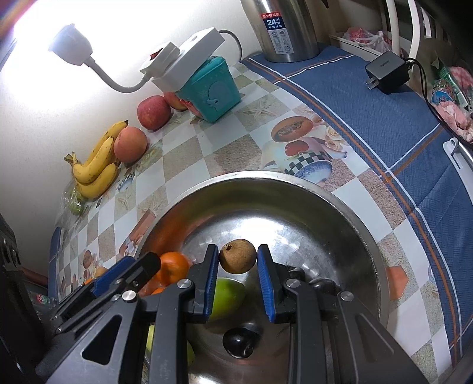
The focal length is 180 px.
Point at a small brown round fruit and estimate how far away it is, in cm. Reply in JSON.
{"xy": [237, 258], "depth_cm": 11.6}
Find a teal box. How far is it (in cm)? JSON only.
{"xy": [210, 92], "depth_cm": 21.7}
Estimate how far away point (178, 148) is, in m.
0.265
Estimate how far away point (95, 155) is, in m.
0.315
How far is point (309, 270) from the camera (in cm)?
13.1
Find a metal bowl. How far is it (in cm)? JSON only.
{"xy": [309, 229], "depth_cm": 13.8}
